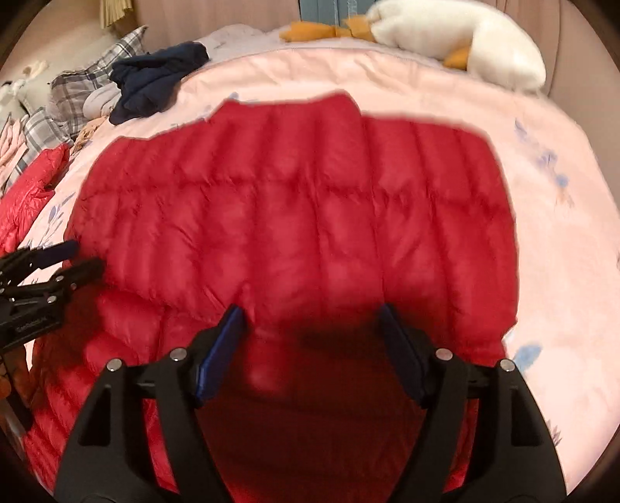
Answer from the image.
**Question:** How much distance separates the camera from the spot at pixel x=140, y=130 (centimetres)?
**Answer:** 38.1 centimetres

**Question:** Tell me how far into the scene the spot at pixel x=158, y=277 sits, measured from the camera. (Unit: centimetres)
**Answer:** 12.4 centimetres

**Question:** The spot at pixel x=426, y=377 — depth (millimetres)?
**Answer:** 64 millimetres

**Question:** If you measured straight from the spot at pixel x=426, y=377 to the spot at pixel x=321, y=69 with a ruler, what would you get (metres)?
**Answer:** 0.483 metres

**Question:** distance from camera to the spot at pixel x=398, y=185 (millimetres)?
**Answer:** 124 millimetres

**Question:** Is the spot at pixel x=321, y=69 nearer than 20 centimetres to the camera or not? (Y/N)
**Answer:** N

